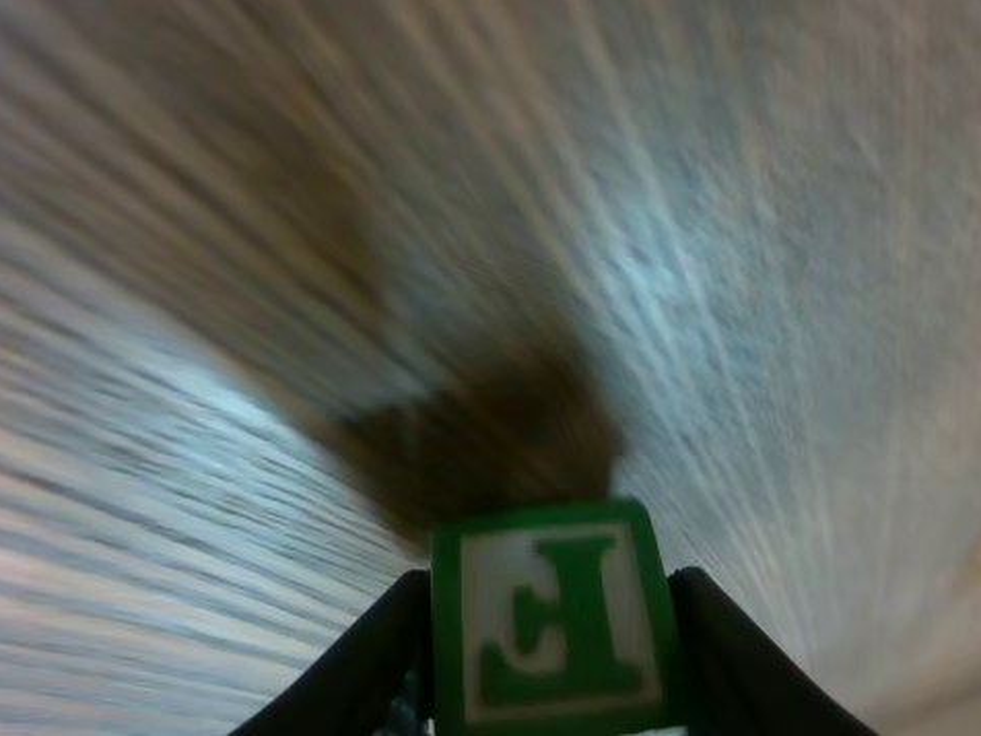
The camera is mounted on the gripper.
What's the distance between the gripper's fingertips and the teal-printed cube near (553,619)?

Roughly 1.4 centimetres.

